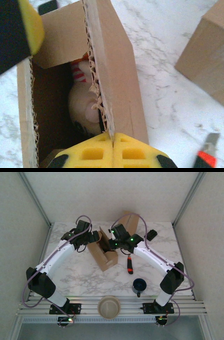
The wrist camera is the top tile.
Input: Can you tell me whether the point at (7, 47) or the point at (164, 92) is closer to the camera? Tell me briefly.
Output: the point at (7, 47)
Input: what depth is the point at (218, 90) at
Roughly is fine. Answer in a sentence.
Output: The depth is 26 cm.
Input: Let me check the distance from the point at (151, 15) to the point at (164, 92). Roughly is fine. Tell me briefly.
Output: 21 cm or so.
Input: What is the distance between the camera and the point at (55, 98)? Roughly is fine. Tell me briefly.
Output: 19 cm, roughly.
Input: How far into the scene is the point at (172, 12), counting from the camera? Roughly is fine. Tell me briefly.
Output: 37 cm, roughly.
